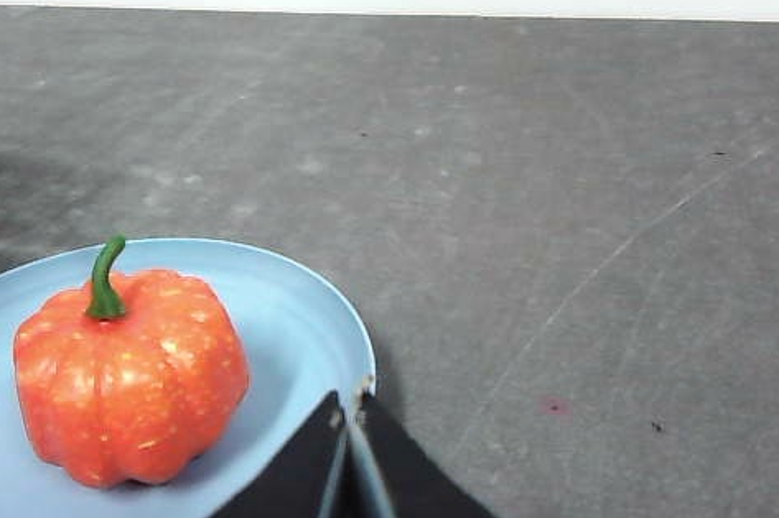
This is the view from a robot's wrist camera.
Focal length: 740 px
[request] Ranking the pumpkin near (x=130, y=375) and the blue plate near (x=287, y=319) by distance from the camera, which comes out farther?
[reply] the blue plate
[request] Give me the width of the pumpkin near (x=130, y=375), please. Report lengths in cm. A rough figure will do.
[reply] about 8 cm
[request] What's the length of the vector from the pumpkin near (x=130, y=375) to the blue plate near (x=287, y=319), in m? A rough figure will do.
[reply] about 0.10 m
